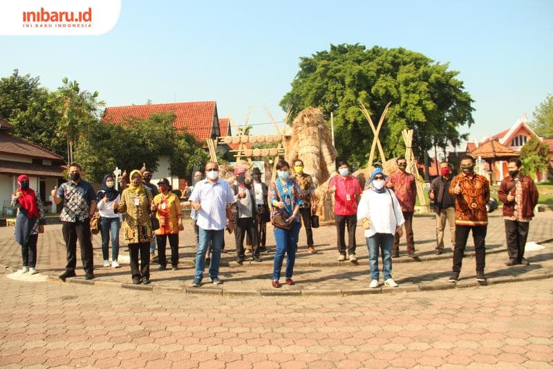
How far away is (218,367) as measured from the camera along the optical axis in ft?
13.1

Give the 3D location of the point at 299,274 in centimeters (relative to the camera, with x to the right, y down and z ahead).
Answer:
(40, 156, 798)

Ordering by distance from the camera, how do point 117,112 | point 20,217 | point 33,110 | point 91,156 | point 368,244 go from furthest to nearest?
point 117,112, point 33,110, point 91,156, point 20,217, point 368,244

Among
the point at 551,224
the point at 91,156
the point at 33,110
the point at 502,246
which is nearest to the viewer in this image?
the point at 502,246

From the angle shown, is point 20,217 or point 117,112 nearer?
point 20,217

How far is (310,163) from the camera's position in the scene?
16422mm

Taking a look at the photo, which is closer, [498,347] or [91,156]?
[498,347]

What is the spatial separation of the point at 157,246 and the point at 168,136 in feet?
97.6

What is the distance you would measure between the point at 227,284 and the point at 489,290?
153 inches

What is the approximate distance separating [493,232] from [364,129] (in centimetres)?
2256

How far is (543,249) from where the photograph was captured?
33.7ft

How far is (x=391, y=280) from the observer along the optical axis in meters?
6.80

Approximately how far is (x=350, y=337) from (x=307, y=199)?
5.44m

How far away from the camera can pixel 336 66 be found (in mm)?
36406

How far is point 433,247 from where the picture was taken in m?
10.4

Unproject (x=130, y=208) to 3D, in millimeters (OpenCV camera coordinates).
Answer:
(-2361, 381, 7457)

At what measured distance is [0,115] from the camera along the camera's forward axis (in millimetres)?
40312

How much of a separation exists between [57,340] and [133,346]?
2.90 ft

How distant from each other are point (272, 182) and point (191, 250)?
4491mm

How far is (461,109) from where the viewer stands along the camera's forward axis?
120 feet

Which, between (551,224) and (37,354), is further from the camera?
(551,224)

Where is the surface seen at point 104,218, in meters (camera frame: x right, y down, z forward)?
(-3.38, 0.67, 9.03)

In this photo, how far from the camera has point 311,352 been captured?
4297 mm
